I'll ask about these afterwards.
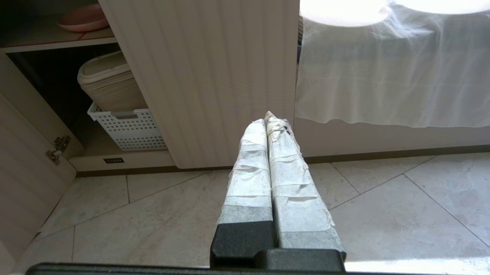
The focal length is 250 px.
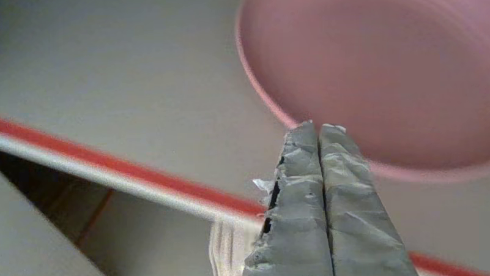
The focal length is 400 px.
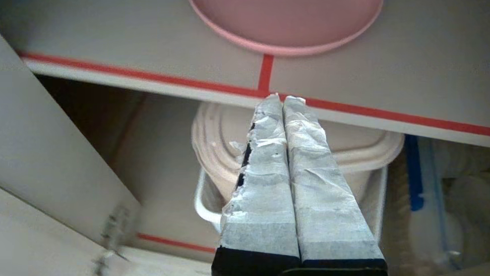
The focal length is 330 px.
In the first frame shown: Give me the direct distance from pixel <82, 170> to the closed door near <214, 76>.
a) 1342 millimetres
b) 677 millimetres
b)
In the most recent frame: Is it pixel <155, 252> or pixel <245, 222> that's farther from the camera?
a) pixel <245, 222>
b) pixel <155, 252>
b)
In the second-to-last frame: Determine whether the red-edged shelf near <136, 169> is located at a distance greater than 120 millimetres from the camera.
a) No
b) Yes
b)
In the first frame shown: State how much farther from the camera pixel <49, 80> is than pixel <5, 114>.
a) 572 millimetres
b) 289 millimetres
b)
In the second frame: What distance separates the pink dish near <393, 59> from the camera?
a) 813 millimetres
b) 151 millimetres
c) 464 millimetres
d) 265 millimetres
d)
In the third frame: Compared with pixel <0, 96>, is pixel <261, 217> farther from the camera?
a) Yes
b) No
b)
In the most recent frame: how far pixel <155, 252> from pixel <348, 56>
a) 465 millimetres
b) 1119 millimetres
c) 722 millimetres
a)
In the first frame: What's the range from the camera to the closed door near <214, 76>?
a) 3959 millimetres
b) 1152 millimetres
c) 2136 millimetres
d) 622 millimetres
d)
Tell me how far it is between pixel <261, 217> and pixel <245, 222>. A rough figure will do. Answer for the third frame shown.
4 millimetres
